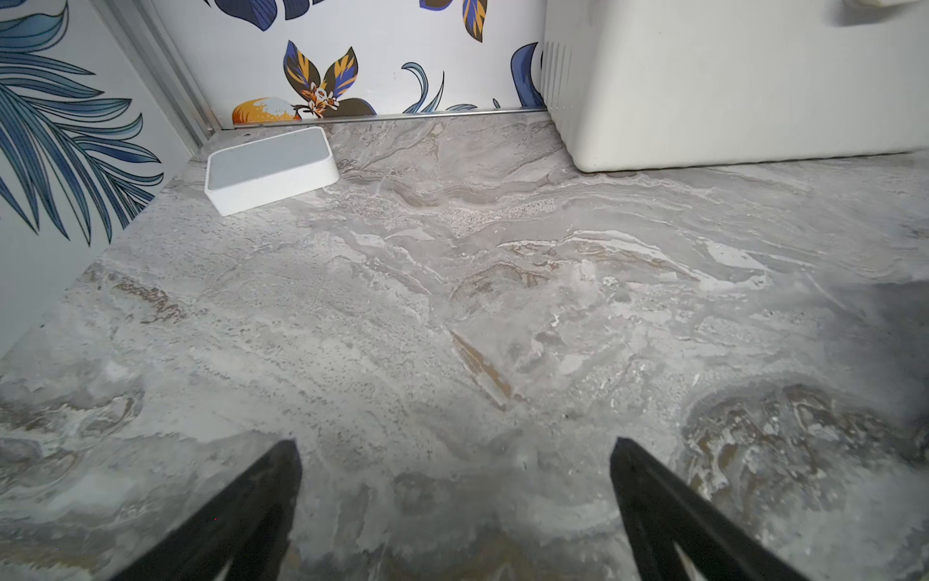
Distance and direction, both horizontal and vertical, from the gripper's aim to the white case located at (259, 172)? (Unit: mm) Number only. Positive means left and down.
[168, -35]
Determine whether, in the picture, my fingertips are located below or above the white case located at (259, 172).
below
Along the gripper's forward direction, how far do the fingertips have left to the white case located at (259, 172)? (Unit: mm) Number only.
221
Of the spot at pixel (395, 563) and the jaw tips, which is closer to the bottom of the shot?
the spot at pixel (395, 563)
